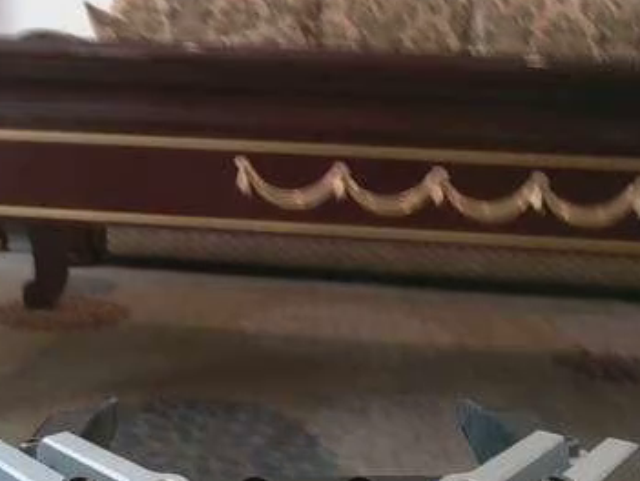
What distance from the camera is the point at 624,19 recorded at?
246.8cm

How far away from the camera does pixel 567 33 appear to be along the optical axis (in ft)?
8.07

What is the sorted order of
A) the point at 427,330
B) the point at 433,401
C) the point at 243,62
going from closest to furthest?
1. the point at 243,62
2. the point at 433,401
3. the point at 427,330

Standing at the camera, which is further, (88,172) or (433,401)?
(433,401)

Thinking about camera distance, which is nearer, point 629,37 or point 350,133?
point 350,133

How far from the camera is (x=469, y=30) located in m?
2.53

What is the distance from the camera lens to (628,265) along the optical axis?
1.95 meters

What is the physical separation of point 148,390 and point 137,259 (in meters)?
0.97

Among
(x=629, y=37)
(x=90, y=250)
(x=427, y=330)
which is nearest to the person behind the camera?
(x=427, y=330)

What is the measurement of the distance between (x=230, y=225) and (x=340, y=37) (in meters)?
1.77

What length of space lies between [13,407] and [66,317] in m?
0.49

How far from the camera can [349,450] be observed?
0.96 metres

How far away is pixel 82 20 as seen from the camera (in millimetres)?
2791

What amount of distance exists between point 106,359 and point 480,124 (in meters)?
0.79

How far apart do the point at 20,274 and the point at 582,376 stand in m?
1.39

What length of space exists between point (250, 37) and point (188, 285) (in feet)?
3.30

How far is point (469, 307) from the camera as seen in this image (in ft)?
6.04

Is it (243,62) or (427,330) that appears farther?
(427,330)

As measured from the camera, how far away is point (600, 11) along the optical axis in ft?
8.12

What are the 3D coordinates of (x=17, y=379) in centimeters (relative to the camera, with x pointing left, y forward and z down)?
(49.2, 111.9, 22.7)

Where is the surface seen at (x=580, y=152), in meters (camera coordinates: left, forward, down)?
(-0.280, 0.801, -0.096)

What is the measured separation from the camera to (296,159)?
808 mm

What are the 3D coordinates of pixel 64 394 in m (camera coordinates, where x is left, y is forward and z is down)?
(0.396, 1.073, 0.239)
